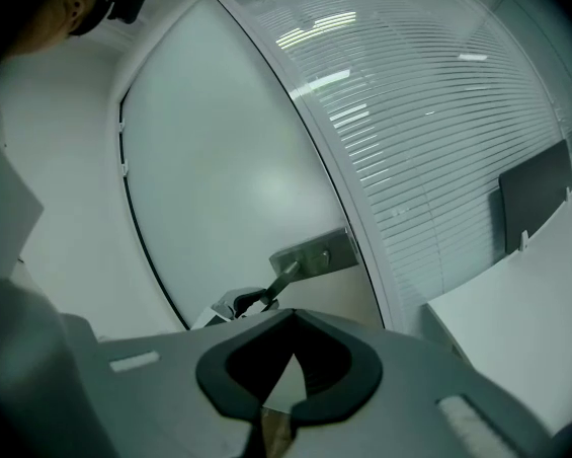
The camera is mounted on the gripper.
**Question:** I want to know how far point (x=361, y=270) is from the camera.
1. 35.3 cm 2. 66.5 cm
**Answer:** 1.

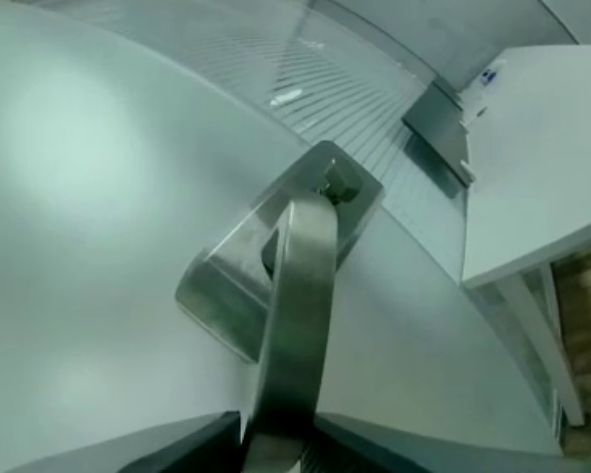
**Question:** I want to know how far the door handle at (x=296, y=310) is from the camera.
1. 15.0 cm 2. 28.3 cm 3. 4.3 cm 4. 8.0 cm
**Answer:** 4.

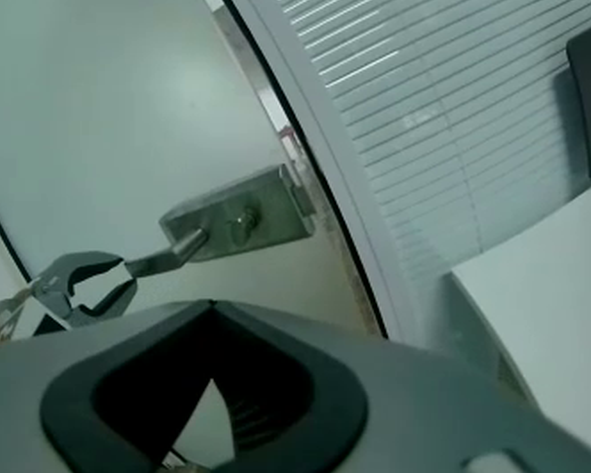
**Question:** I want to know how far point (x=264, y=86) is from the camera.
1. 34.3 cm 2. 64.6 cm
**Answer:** 1.

